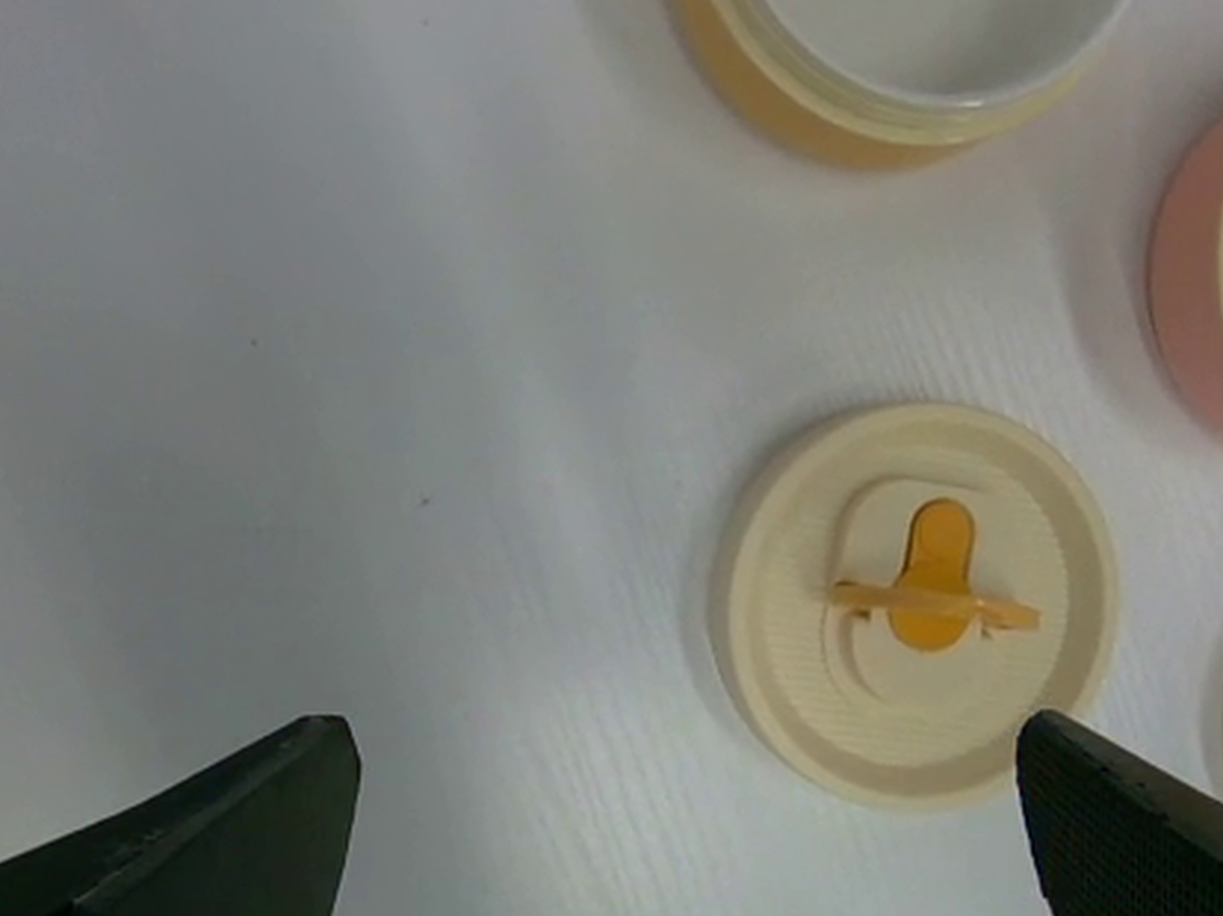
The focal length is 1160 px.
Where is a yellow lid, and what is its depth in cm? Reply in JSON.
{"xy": [920, 586], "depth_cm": 31.5}
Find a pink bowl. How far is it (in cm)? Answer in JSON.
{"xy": [1189, 305], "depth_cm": 31.6}
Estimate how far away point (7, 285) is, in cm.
28.6
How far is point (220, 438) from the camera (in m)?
0.298
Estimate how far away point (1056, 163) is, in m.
0.330
